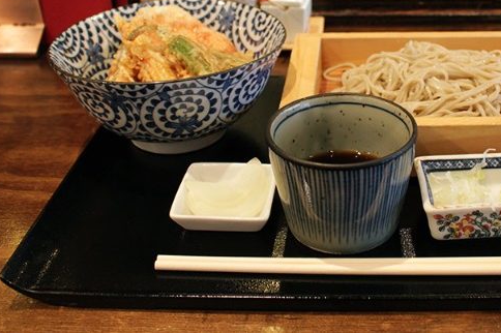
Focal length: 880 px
Query: What's the depth of the white chopstick seen at x=394, y=266 in this frame?
Result: Roughly 44.0 centimeters.
Query: Give me the range from the camera to the blue and white patterned bowl seen at x=177, y=98.
Result: I'd say 49.7 centimeters.
Query: Verify: the dipping sauce cup has smaller depth from the camera than the wooden serving box. (Y/N)
Result: Y
Query: How far away from the viewer does the black lacquer tray sit?
Result: It's about 48.1 centimeters away.
Query: Checking: how far is pixel x=194, y=9 from my camera right now?
Result: Roughly 60.6 centimeters.
Query: depth of pixel x=440, y=84
Result: Pixel x=440, y=84 sits about 57.1 centimeters away.
Query: Kindly provide the distance between the blue and white patterned bowl seen at x=177, y=98 and the black lacquer tray seen at x=140, y=228.
Result: Roughly 7.4 centimeters in a straight line.
